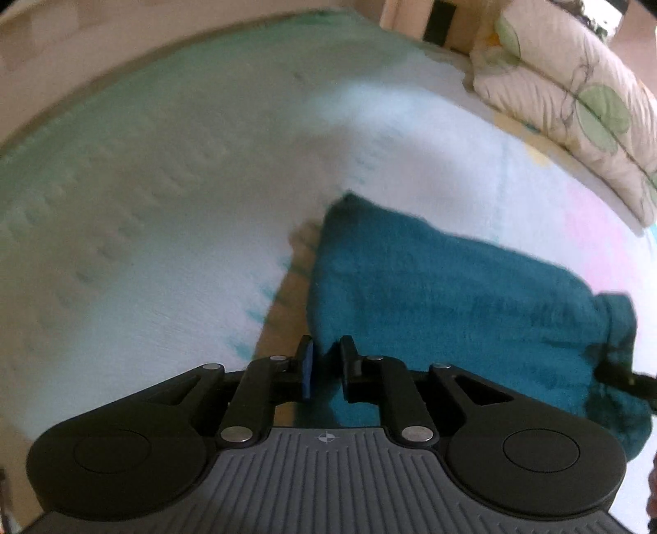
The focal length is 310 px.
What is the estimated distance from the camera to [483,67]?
499mm

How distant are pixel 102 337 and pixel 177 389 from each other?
153 mm

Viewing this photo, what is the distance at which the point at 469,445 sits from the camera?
0.052m

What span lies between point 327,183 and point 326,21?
0.788 meters

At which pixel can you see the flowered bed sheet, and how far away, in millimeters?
(164, 246), 222 millimeters

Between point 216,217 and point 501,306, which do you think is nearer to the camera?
point 501,306

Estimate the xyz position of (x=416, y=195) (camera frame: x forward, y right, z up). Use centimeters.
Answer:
(30.7, 9.3, 8.2)

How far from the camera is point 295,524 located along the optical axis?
3.6cm

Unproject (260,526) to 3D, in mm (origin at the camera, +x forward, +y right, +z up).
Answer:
(35, -11, -41)

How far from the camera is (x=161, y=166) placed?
27.3 centimetres

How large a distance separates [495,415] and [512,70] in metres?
0.713

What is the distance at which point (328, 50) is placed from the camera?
1.796ft

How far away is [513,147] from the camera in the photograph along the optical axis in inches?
17.76

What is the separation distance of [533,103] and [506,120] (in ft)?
0.262

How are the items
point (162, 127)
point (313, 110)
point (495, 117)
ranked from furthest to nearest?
point (495, 117), point (313, 110), point (162, 127)

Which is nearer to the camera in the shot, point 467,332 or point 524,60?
point 467,332

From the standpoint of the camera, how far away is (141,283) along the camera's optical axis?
201 millimetres

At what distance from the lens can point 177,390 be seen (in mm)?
76
